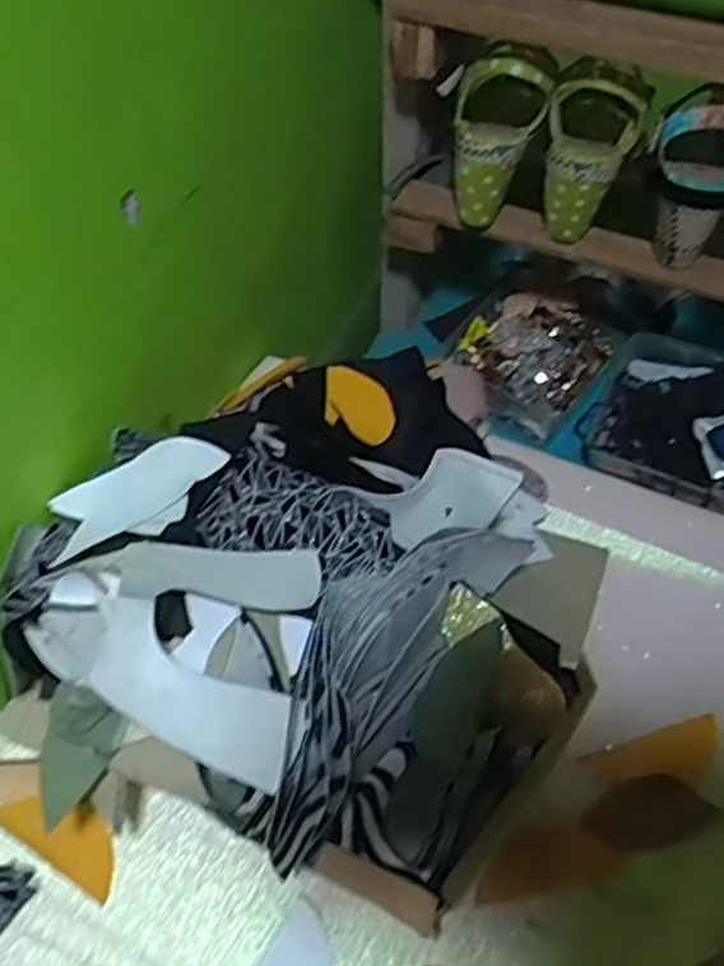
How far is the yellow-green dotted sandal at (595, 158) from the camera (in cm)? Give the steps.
Endpoints: (611, 61), (565, 245)
True size ≈ 16.5 cm
Size in pixels = sqrt((611 - 565)^2 + (245 - 61)^2) = 190 px
Focal length ≈ 850 px
Depth = focal length * true size / size in pixels = 850 * 16.5 / 190 = 73.8 cm
